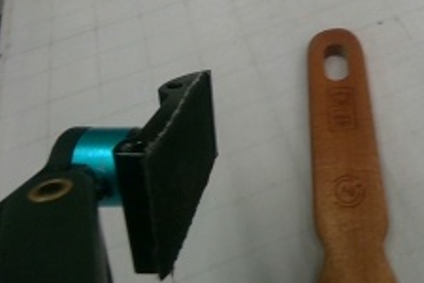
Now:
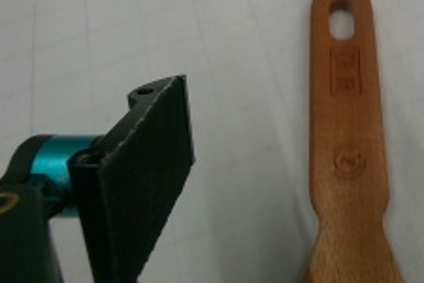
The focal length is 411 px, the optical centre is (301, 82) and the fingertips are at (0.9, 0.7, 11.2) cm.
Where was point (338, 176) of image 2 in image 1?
[339, 205]
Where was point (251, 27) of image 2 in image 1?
[253, 73]
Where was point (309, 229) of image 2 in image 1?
[315, 257]
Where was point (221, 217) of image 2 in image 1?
[232, 251]
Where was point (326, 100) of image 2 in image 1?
[326, 136]
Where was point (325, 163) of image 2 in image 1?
[326, 194]
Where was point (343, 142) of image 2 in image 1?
[343, 174]
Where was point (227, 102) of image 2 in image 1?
[232, 143]
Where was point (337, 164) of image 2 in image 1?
[338, 195]
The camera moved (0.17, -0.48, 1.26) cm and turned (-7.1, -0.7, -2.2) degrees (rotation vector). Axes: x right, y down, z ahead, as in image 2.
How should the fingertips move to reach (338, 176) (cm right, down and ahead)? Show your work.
Match in image 1: (339, 205)
Lens distortion: small
Corrected for the turn = (339, 205) rotated by (7.1, 0.7, 2.2) degrees = (339, 153)
Shift in y = 153 - 176 = -23 px
Pixels from centre = 153 - 82 = 71 px
Depth = (focal length · move down - pixels from centre · move ahead) / shift = (411 · (-0.48) - 71 · 1.26) / (-23) = (-197.28 - 89.46) / (-23) = -286.74 / (-23) = 12.5 cm
Right of the camera = (x - centre x) · depth / focal length = (338 - 301) · 12.5 / 411 = 1.1 cm
Down from the camera = (y - centre y) · depth / focal length = (176 - 82) · 12.5 / 411 = 2.9 cm
Offset = (right, down, depth) - fingertips = (1.1, 2.9, 12.5) - (0.9, 0.7, 11.2) = (0.2, 2.2, 1.3) cm
Would the fingertips close on that exact spot? no
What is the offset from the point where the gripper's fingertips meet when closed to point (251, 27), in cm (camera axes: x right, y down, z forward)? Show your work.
Match in image 1: (253, 73)
Lens distortion: small
Corrected for the turn = (253, 73) rotated by (7.1, 0.7, 2.2) degrees = (259, 20)
Shift in x = 259 - 251 = 8 px, too small to triangulate
Depth ≈ 16.9 cm
Right of the camera = (x - centre x) · depth / focal length = (251 - 301) · 16.9 / 411 = -2.1 cm
Down from the camera = (y - centre y) · depth / focal length = (27 - 82) · 16.9 / 411 = -2.3 cm
Offset = (right, down, depth) - fingertips = (-2.1, -2.3, 16.9) - (0.9, 0.7, 11.2) = (-3.0, -3.0, 5.7) cm
Would the fingertips close on that exact spot? no
